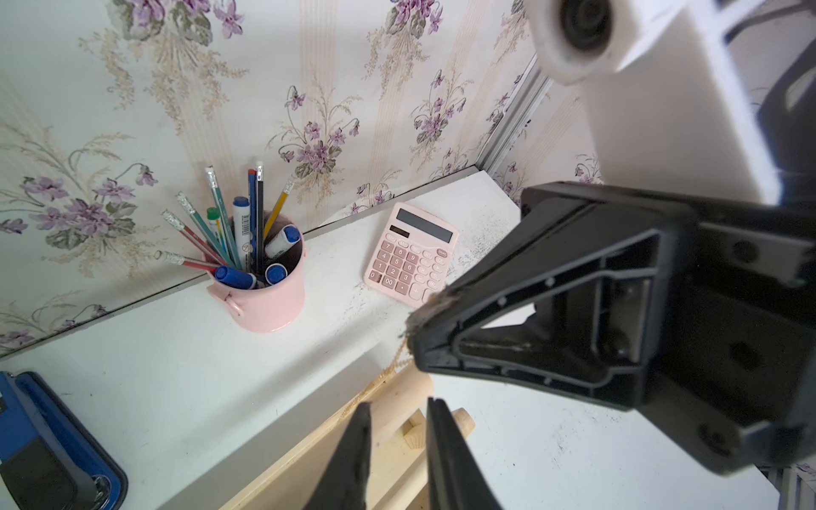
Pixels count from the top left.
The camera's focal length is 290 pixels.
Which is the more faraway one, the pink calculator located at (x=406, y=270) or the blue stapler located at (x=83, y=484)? the pink calculator
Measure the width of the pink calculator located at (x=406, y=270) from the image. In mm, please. Looks like 119 millimeters.
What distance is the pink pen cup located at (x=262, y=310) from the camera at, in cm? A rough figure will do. Around 31 centimeters.
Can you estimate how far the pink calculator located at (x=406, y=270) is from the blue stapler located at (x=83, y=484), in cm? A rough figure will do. approx 37 centimeters
